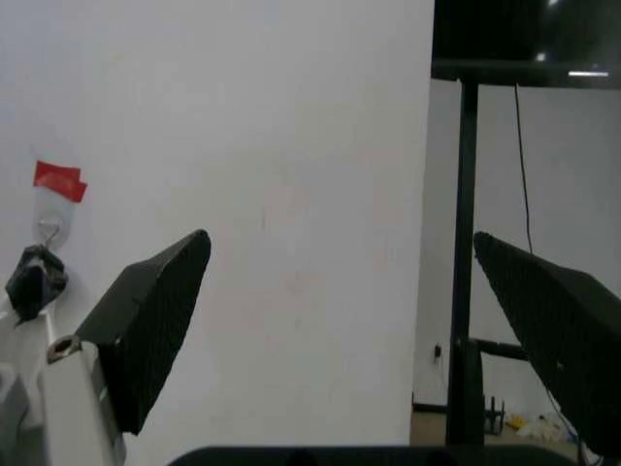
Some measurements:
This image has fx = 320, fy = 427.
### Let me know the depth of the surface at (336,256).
45.9 centimetres

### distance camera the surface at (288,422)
42.5 centimetres

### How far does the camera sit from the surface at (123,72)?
42.2 centimetres

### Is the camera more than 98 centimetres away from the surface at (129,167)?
No

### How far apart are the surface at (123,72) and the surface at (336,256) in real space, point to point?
34.8 centimetres

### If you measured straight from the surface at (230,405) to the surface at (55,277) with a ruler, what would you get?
24.1 centimetres

